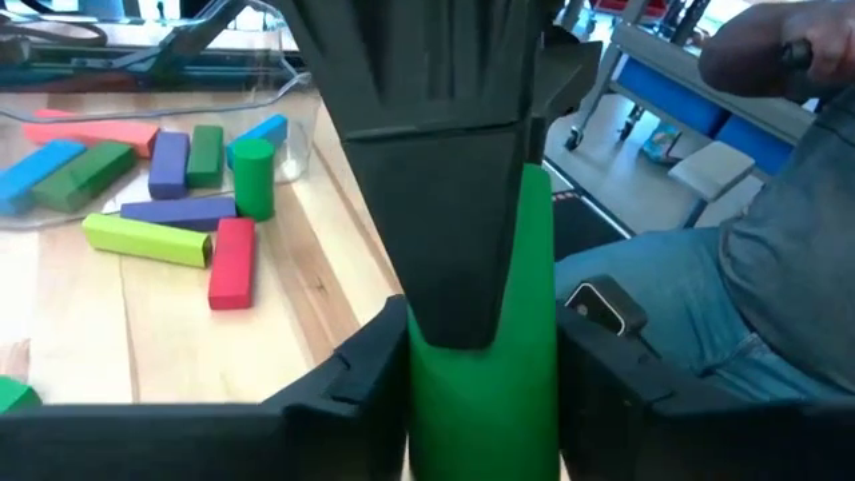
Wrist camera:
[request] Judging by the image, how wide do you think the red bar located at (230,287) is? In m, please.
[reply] Just about 0.025m.
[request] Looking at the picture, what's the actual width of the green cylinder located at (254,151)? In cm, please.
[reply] roughly 2.7cm
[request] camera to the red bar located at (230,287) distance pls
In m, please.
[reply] 0.277m or so.
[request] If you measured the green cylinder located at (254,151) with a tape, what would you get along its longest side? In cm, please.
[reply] Best guess, 6.0cm.
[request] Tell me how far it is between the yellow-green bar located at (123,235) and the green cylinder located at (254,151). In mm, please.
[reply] My estimate is 102mm.
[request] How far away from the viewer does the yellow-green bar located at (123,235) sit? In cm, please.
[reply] About 28.0cm from the camera.
